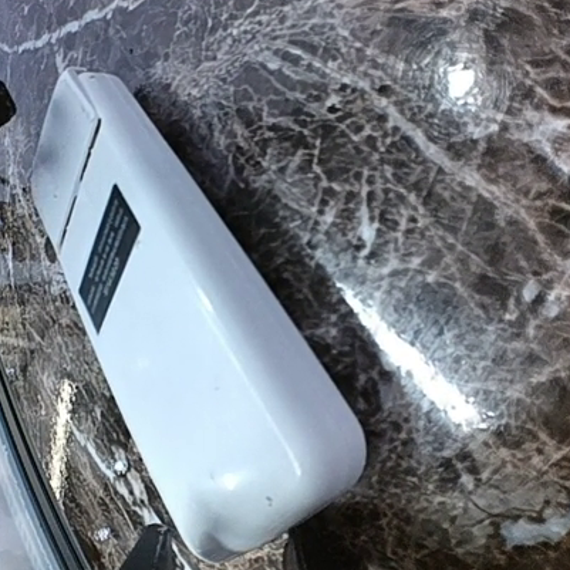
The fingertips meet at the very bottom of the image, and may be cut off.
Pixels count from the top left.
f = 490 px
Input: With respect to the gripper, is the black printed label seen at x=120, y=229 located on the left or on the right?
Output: left
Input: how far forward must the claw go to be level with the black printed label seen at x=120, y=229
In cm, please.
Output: approx. 4.4 cm
